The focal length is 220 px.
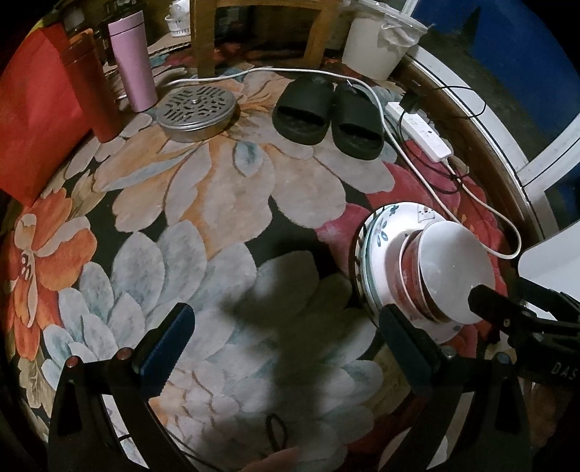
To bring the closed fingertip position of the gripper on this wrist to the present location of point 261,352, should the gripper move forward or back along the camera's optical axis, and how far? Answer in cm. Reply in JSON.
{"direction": "forward", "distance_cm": 9.4}

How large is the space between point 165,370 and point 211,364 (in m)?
0.160

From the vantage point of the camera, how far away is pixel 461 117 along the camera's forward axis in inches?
16.17

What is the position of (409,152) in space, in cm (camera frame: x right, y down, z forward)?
(25.3, -18.9, 39.5)

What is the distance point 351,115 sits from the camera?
330 millimetres

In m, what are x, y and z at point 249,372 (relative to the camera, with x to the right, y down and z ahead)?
(-0.043, 0.142, 0.214)

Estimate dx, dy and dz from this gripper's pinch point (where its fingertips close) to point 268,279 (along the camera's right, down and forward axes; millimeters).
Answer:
(-24, 8, 125)

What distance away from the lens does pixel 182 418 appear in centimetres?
17.6

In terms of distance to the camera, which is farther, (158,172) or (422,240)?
(158,172)

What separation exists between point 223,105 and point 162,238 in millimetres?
231

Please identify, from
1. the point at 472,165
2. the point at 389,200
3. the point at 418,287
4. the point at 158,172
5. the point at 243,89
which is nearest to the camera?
the point at 418,287

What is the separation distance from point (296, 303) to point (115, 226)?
266 millimetres

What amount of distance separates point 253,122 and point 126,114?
285mm

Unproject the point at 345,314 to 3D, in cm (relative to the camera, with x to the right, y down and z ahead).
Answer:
(6.8, 8.7, 25.5)

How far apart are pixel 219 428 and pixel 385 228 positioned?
321 mm

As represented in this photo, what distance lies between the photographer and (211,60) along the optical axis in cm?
33.3

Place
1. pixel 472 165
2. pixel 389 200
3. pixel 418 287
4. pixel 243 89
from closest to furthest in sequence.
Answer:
1. pixel 418 287
2. pixel 389 200
3. pixel 243 89
4. pixel 472 165

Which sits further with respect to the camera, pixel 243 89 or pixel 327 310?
pixel 243 89

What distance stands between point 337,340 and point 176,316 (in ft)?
0.664

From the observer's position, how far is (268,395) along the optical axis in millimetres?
207

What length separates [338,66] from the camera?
0.494 metres

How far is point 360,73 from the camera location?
0.504 metres

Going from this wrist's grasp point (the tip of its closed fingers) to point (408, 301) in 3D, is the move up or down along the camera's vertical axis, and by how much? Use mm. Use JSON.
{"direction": "down", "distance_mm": 22}

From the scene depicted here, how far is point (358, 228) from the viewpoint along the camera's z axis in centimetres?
30.2

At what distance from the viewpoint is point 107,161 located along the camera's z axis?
0.895 ft

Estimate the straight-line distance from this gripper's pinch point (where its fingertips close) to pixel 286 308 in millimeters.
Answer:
123

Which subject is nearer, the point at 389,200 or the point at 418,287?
the point at 418,287
